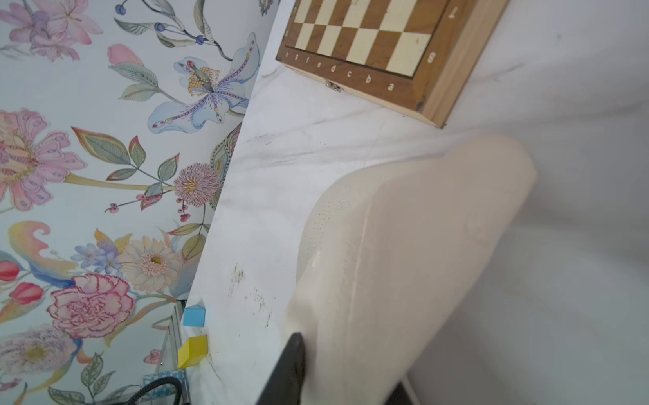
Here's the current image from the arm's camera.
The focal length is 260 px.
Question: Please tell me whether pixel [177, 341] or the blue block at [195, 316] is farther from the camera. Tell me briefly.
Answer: Farther: pixel [177, 341]

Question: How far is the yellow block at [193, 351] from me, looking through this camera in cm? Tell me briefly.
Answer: Its depth is about 43.8 cm.

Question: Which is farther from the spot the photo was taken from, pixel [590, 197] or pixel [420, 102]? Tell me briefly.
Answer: Probably pixel [420, 102].

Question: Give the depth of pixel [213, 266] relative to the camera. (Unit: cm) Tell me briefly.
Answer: 48.4 cm.

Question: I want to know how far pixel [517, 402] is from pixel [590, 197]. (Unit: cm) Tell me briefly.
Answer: 9.7 cm or so.

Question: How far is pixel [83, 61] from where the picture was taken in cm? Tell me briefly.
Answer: Roughly 38.6 cm.

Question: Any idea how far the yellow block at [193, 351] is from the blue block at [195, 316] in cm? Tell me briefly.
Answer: Roughly 6.0 cm.

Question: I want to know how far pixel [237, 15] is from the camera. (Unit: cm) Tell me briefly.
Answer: 45.4 cm or so.

